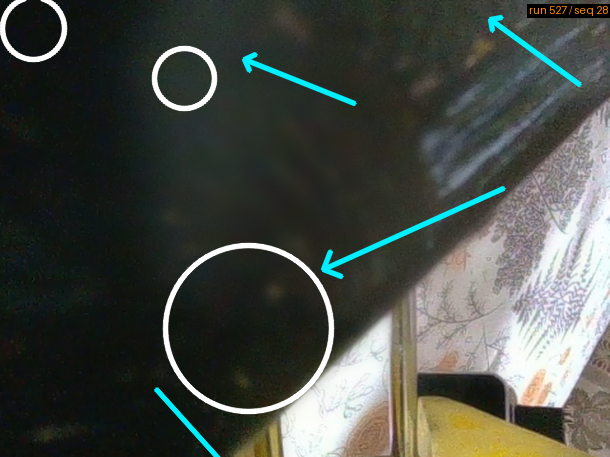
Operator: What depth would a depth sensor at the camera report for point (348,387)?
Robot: 0.197m
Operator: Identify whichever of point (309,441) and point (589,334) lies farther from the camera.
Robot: point (589,334)
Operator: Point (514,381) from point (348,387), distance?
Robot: 0.198m
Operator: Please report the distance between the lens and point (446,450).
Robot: 0.069m
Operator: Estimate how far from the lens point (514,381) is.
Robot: 0.339m
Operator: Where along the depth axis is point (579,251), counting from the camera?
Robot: 0.333m
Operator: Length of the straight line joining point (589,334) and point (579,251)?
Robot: 0.159m
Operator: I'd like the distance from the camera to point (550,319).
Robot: 0.346m
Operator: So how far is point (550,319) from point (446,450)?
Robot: 0.321m
